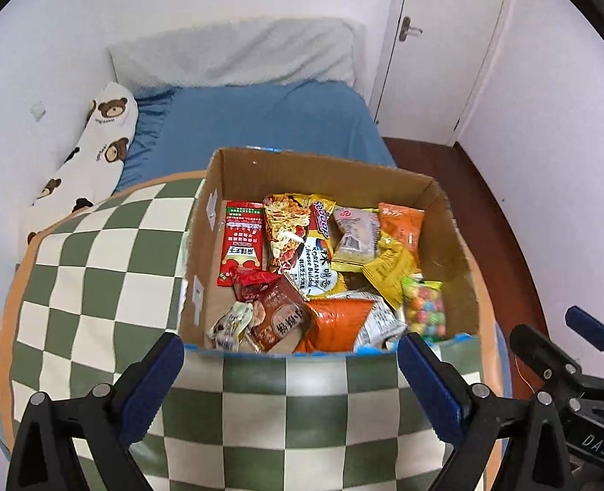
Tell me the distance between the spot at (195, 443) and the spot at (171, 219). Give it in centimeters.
31.5 centimeters
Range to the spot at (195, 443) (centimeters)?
23.0 centimeters
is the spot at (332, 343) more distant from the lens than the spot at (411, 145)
no
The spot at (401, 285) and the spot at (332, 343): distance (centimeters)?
11.8 centimeters
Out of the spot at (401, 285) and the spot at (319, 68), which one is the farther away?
the spot at (319, 68)
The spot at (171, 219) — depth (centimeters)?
36.3 centimeters
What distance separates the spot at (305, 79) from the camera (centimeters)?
131.3 centimeters
